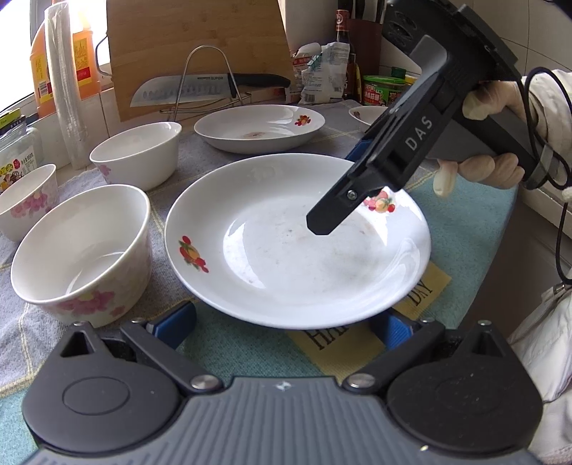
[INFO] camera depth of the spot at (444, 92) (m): 0.103
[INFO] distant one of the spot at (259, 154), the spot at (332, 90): spot at (332, 90)
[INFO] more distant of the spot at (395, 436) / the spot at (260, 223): spot at (260, 223)
